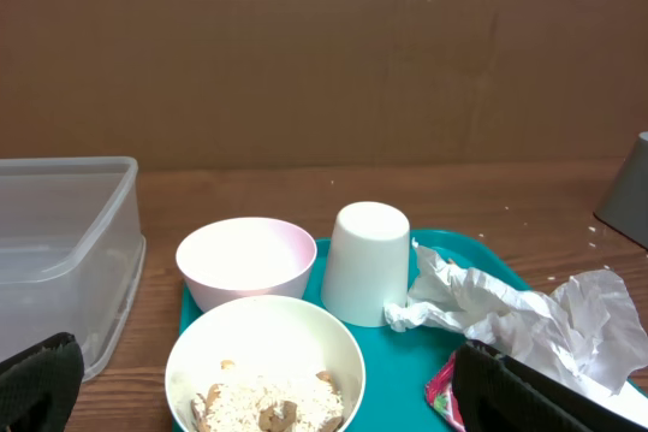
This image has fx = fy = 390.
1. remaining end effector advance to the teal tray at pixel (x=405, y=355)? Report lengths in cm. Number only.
14.9
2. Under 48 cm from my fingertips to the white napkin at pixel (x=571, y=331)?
Yep
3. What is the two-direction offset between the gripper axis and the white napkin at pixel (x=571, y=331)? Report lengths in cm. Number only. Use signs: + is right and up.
17.4, -8.5
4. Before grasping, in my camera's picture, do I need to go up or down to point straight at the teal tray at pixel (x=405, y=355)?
down
